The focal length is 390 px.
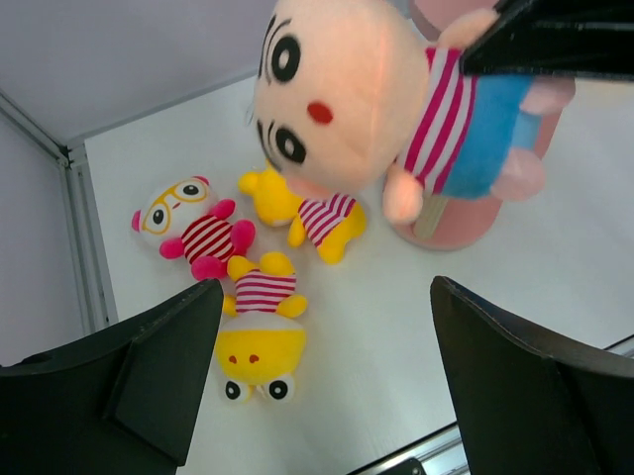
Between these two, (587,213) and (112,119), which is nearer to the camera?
(587,213)

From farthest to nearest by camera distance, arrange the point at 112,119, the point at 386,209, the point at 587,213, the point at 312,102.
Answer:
1. the point at 112,119
2. the point at 587,213
3. the point at 386,209
4. the point at 312,102

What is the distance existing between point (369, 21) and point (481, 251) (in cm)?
47.9

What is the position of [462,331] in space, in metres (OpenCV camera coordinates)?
(0.041, 0.028, 0.114)

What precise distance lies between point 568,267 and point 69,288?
778 millimetres

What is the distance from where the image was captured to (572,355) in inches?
2.89

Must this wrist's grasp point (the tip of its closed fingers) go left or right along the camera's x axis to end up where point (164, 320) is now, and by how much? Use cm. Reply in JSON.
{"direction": "left", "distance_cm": 4.2}

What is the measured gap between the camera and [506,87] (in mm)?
192

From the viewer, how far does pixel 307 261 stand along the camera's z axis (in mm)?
599

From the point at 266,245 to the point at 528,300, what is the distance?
0.40m

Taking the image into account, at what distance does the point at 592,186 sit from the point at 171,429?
0.71 m

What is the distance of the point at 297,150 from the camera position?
20.7 centimetres

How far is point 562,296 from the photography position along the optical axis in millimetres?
545

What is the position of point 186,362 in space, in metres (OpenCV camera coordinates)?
(-0.040, 0.036, 0.113)

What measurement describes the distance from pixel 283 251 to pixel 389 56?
1.498 feet

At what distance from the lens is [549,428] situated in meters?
0.07

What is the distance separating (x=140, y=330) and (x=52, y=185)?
2.538 feet

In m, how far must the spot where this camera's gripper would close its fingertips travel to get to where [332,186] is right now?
0.08

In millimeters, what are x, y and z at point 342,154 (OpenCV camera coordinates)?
(10, -42, 198)

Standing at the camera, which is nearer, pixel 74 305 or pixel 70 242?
pixel 74 305

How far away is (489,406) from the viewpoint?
9.5 cm

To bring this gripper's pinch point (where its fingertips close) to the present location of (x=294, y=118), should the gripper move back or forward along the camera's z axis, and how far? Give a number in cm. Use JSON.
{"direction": "forward", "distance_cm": 4.8}

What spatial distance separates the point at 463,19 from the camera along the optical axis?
0.19 meters

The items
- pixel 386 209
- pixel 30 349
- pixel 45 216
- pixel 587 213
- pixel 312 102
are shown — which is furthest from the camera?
pixel 45 216

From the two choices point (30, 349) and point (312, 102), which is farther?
point (30, 349)

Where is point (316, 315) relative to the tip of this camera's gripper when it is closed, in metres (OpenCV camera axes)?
(-0.009, 0.093, 0.414)

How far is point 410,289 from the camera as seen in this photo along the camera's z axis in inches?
22.32
